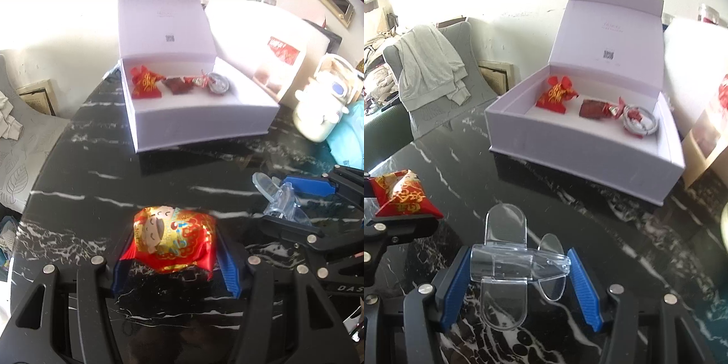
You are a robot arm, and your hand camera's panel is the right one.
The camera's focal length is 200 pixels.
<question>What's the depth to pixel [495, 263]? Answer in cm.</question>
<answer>~9.7 centimeters</answer>
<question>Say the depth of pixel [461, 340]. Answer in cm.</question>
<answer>~10.4 centimeters</answer>
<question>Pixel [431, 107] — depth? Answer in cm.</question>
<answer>~72.2 centimeters</answer>
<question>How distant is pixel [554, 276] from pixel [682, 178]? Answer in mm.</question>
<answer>~232 millimeters</answer>
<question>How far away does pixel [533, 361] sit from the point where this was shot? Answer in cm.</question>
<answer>~10.0 centimeters</answer>
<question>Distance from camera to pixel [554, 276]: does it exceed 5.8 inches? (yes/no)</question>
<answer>no</answer>
